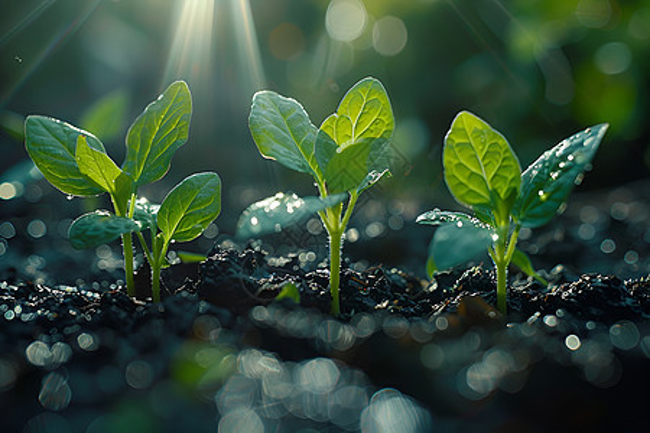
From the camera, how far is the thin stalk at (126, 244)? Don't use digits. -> Thirty-two centimetres.
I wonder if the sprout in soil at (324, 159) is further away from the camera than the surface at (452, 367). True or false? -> True.
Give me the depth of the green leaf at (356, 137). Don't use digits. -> Thirty centimetres.
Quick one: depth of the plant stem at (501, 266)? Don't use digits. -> Twenty-nine centimetres.
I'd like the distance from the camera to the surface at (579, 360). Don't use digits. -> Twenty-five centimetres.
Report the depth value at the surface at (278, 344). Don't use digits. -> Twenty-six centimetres.
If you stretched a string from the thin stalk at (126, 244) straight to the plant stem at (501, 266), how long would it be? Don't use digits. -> Thirteen centimetres.
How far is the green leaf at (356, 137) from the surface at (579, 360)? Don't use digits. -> Eleven centimetres.
